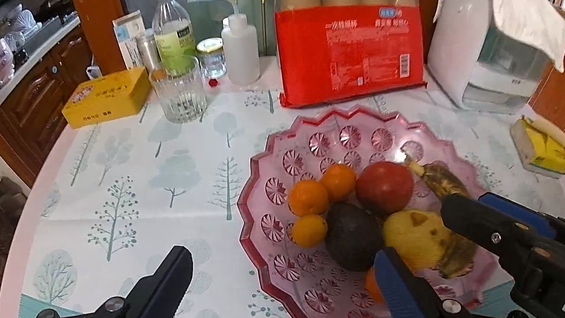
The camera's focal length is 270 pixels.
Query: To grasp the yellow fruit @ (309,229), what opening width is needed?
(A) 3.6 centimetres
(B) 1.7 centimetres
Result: (A)
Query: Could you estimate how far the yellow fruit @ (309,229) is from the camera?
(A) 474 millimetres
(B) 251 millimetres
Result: (B)
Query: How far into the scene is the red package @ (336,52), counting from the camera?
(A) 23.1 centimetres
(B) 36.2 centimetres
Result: (B)
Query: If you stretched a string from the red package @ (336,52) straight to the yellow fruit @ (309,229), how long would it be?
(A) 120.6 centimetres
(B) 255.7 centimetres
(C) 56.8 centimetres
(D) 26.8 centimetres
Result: (D)
